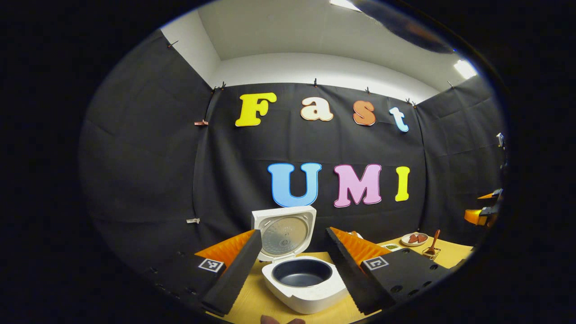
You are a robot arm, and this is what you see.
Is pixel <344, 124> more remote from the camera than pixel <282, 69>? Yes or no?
no
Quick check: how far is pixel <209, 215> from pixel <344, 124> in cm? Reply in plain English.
Looks like 115.9 centimetres.
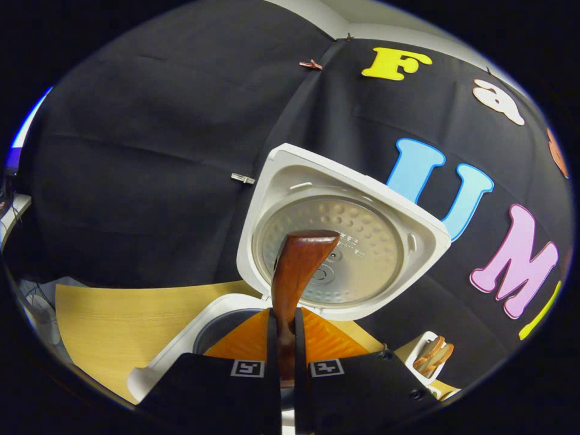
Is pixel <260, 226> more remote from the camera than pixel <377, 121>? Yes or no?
no
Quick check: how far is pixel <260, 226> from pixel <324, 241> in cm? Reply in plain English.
Looks like 15.4 centimetres.
